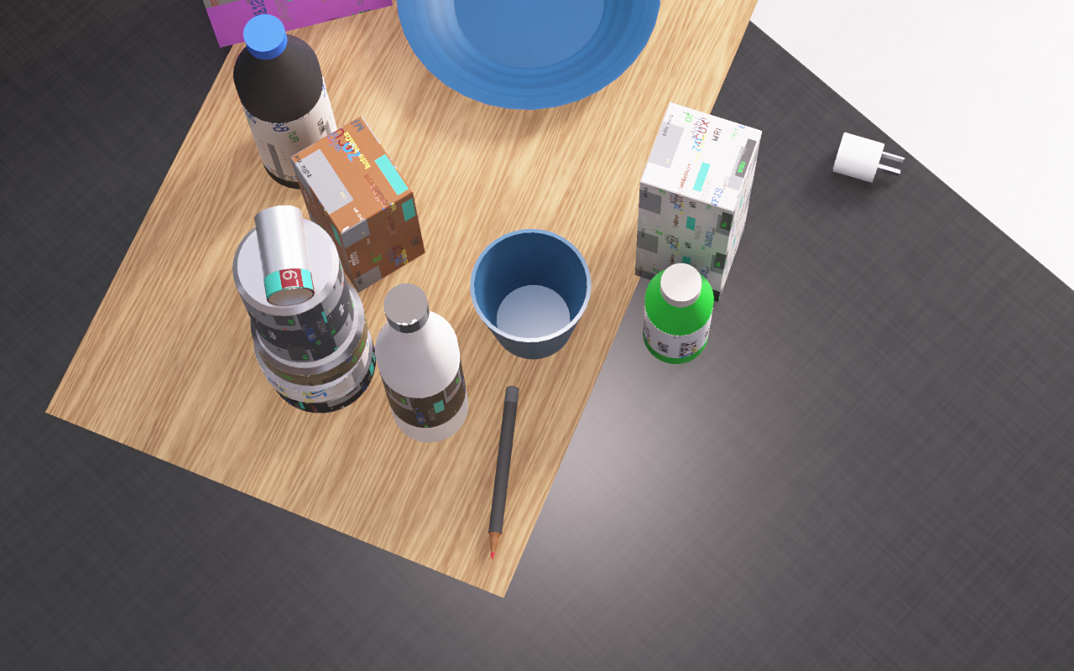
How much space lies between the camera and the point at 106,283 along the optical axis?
168.7 centimetres

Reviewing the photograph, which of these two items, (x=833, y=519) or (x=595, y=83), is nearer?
(x=833, y=519)

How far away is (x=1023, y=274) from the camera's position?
1671 mm

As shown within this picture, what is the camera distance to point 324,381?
1570 mm

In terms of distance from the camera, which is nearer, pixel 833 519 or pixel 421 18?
pixel 833 519

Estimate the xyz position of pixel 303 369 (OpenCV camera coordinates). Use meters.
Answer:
(-0.172, 0.025, 1.549)

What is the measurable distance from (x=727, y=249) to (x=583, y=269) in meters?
0.111

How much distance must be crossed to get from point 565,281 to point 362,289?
16.4cm

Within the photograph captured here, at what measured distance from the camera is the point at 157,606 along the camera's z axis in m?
1.599

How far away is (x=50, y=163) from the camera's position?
5.654ft

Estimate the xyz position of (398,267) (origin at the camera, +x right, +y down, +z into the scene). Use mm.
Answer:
(-110, -55, 1682)

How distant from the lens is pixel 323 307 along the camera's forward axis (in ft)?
4.801

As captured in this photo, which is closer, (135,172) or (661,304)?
(661,304)

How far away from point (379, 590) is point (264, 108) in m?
0.373

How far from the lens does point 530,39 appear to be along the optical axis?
1745mm

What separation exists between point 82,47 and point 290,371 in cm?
39.2

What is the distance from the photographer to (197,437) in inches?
64.67
